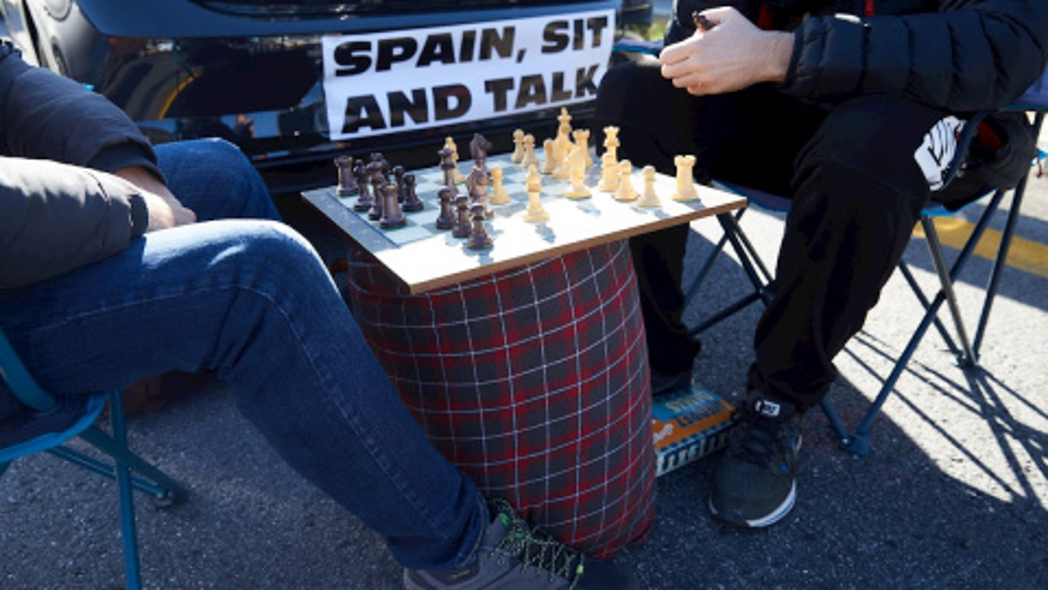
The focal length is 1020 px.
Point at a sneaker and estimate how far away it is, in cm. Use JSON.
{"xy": [758, 464], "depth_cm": 162.8}
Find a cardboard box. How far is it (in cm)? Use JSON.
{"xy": [688, 427], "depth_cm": 173.3}
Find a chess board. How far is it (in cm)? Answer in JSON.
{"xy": [509, 226], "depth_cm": 137.8}
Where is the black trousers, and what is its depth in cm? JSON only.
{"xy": [824, 215], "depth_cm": 149.5}
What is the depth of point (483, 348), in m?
1.337
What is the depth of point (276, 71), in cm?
181.9
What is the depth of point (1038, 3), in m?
1.501
